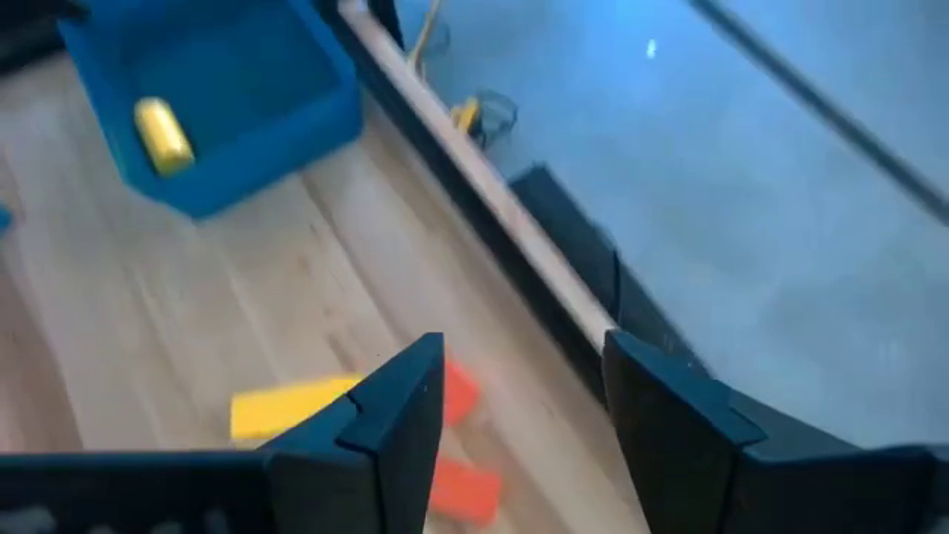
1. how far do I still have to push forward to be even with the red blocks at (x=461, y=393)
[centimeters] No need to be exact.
roughly 17 centimeters
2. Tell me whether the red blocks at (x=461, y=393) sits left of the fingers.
yes
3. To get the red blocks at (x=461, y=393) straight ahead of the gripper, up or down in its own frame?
down
